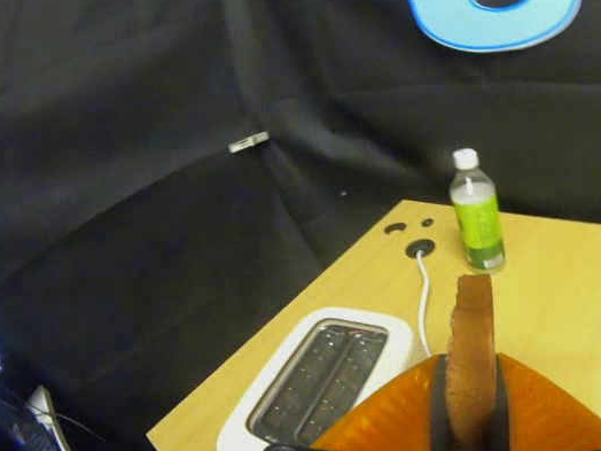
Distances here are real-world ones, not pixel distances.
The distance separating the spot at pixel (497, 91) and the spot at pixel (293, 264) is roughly 73 cm.
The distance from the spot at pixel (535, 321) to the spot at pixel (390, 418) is 42 cm.
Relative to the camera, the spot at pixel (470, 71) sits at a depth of 56 cm.
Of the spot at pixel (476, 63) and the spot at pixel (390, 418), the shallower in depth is the spot at pixel (390, 418).
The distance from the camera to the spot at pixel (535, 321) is 41 cm.
